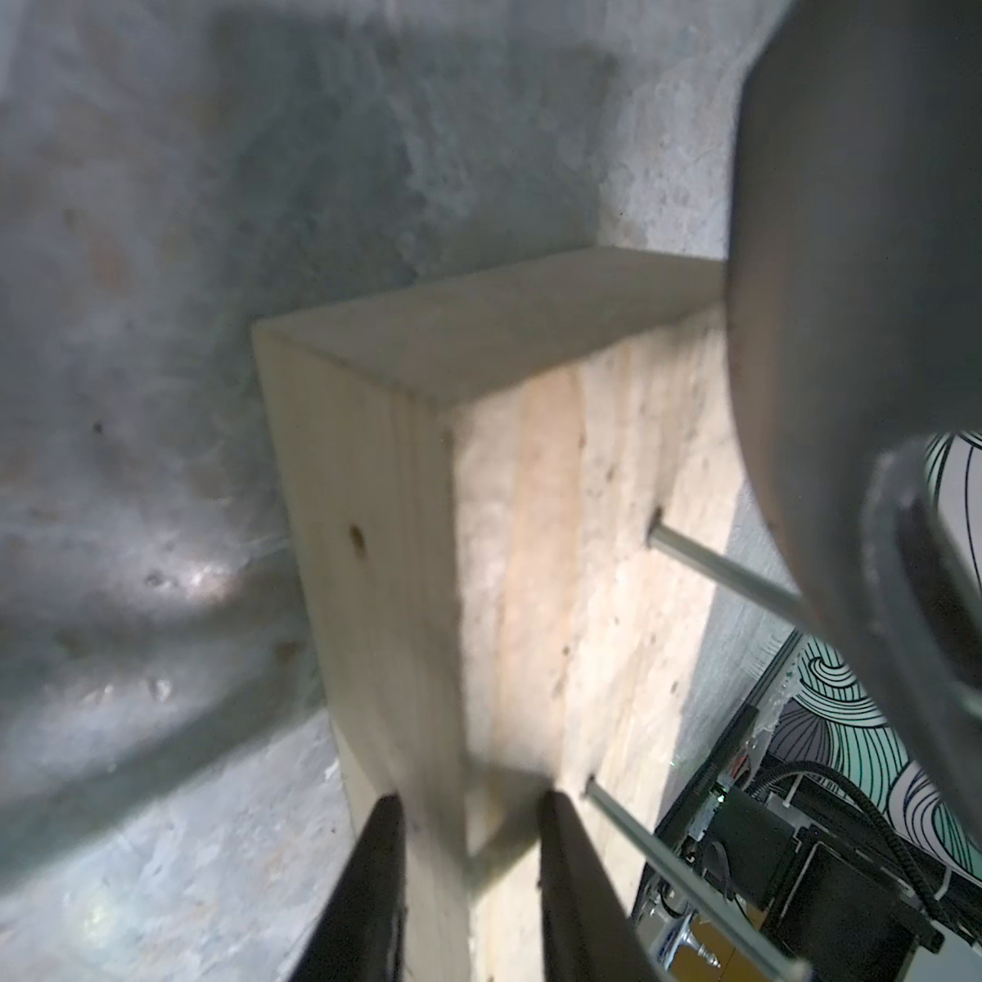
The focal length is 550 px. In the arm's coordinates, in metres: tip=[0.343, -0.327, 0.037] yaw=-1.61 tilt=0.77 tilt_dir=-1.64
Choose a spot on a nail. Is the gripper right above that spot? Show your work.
Nail: pixel (630, 829)
Going straight down, the gripper lands at: (470, 813)
Offset right in the picture ≈ 0.023 m
Offset up in the picture ≈ -0.010 m
Picture right, in the arm's axes = (cos(yaw), sin(yaw)) = (cos(-1.61), sin(-1.61)) = (-0.039, -0.999)
Picture up, in the arm's axes = (-sin(yaw), cos(yaw)) = (0.999, -0.039)
Move = offset right · picture right + offset up · picture up = 0.023 · (-0.039, -0.999) + (-0.010) · (0.999, -0.039) = (-0.011, -0.023) m
Goal = tip + move = (0.343, -0.327) + (-0.011, -0.023) = (0.332, -0.350) m
Length of the move = √((-0.011)² + (-0.023)²) = 0.025 m
Lined up (within 0.02 m)? 0.025 ≥ 0.02, so no
